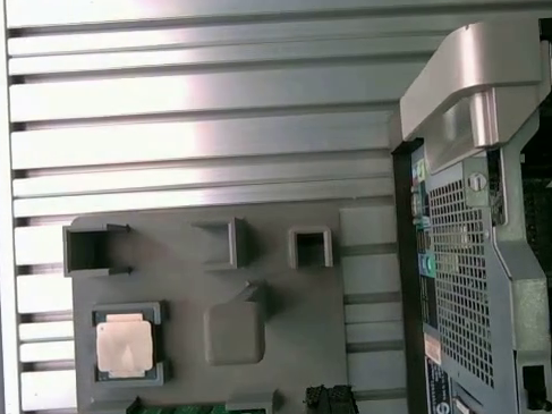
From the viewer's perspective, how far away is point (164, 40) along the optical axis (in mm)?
388

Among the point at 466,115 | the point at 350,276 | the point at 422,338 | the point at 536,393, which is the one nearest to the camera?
the point at 536,393

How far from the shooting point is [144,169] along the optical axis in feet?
1.250

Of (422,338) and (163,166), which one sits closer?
(422,338)

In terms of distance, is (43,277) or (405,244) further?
(43,277)

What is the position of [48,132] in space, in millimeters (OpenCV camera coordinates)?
(-190, -62, 387)

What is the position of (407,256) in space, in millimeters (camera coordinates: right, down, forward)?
(103, 39, 347)

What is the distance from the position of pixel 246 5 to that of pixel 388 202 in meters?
0.204

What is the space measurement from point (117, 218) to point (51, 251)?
0.063m

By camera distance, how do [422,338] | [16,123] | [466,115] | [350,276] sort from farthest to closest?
[16,123], [350,276], [422,338], [466,115]

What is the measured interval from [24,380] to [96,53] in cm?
27.7

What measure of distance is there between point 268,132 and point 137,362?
0.689 feet

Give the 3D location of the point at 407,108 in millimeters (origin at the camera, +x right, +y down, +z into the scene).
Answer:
(88, -66, 299)

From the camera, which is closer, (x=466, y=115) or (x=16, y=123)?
(x=466, y=115)

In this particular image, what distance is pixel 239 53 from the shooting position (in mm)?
384

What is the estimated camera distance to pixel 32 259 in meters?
0.380

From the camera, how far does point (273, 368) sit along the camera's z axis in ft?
1.169

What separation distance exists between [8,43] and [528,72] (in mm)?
401

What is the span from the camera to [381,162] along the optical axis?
372mm

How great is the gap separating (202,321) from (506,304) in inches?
9.31

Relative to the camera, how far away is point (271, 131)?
0.378m

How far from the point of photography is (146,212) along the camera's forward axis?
1.222 feet

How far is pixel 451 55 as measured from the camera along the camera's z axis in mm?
215
